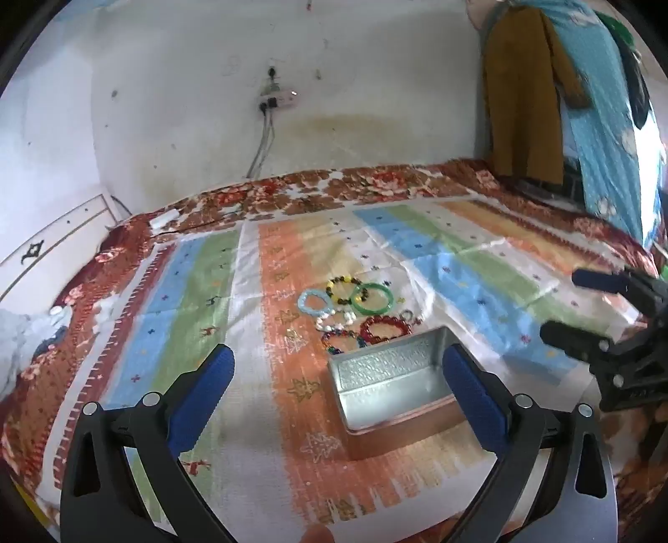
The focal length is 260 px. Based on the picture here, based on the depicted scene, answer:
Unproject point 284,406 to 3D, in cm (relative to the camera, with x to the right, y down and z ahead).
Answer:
(-6.2, 15.1, 26.7)

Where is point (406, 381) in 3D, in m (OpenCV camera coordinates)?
(0.083, 0.128, 0.285)

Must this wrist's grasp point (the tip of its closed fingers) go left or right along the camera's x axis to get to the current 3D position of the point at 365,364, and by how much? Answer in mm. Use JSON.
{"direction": "right", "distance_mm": 29}

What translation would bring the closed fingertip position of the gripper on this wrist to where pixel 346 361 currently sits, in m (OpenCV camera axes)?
(0.009, 0.054, 0.126)

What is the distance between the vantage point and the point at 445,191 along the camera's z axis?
103.2 centimetres

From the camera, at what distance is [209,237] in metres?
0.755

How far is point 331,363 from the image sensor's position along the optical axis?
248 millimetres

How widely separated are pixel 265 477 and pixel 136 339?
35.9 centimetres

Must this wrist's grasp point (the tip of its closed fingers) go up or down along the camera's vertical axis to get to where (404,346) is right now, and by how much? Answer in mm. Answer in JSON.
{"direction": "down", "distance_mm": 42}

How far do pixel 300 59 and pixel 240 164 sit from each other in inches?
22.18

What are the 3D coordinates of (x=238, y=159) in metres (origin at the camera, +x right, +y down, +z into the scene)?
(-0.451, -0.523, 1.008)

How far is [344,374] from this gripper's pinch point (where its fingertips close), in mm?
155

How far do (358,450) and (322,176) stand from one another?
3.515ft

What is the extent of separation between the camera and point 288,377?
1.004 ft

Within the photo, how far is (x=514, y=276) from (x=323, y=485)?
20.39 inches

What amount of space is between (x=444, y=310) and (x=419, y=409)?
24.0cm

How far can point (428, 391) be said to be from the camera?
10.59 inches

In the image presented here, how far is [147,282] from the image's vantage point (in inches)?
21.05

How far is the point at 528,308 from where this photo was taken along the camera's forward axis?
36.9 cm

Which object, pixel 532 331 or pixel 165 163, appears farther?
pixel 165 163

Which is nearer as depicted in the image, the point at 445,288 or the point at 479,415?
the point at 479,415

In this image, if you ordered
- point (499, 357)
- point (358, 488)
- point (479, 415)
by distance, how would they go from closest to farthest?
point (479, 415) < point (358, 488) < point (499, 357)

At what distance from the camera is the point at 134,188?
0.913 meters

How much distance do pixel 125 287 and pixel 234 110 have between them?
2.783 ft

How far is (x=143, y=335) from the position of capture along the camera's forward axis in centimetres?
36.9

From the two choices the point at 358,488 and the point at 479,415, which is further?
the point at 358,488

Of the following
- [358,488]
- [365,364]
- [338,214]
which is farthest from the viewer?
[338,214]
